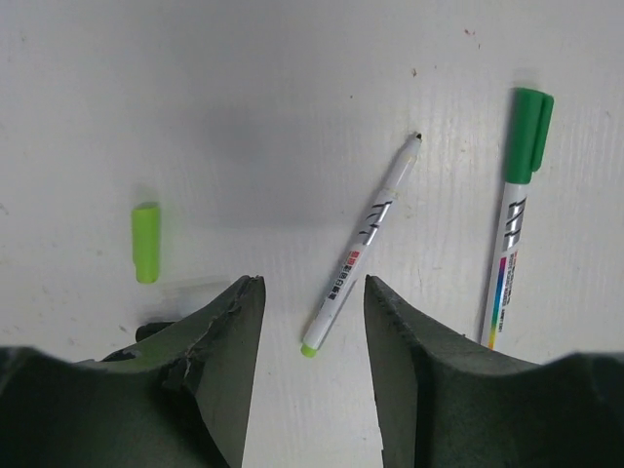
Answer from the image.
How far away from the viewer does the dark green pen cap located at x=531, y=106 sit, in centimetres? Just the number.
16.5
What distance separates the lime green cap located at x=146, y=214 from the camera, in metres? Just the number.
0.192
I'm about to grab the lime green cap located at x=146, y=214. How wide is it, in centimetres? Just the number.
1.3
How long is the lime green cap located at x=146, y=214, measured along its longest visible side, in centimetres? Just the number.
4.2
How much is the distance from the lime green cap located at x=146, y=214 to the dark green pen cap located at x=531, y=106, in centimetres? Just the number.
18.7
